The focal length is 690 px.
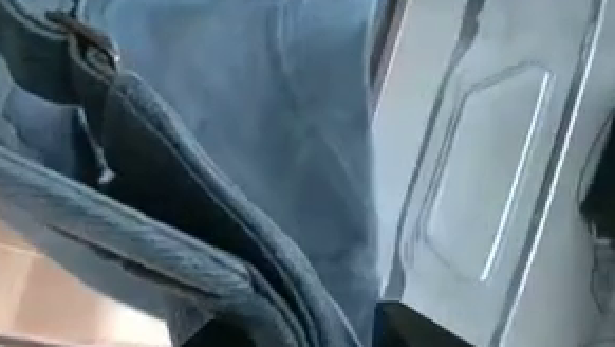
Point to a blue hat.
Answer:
(203, 62)

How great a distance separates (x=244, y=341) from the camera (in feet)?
0.290

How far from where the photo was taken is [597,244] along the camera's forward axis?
2.665 m

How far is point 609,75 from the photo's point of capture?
2.562 m

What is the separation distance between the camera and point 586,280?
2.650 meters

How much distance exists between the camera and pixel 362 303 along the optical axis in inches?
4.24

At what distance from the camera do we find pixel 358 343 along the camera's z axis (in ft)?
0.307

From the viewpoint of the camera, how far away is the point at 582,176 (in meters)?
2.500
